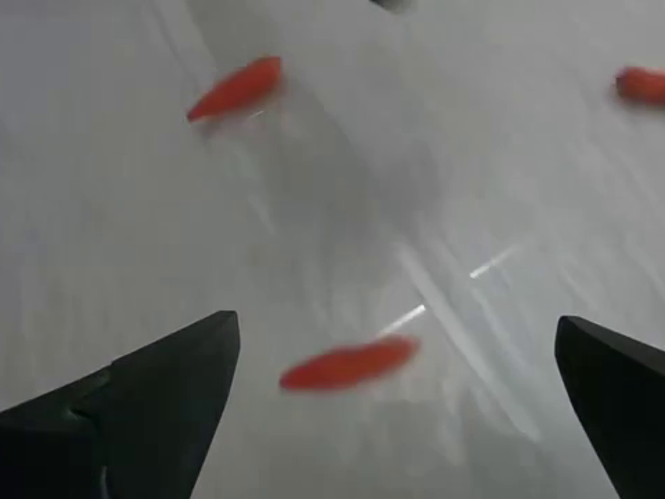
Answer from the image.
Operator: Distance of the spot at <79, 307> from the lens?
Robot: Approx. 217 mm
Operator: From the camera, how far is the spot at <574, 25>?
Robot: Approx. 240 mm
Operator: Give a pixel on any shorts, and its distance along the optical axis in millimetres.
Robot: The camera can't see the shorts from here.
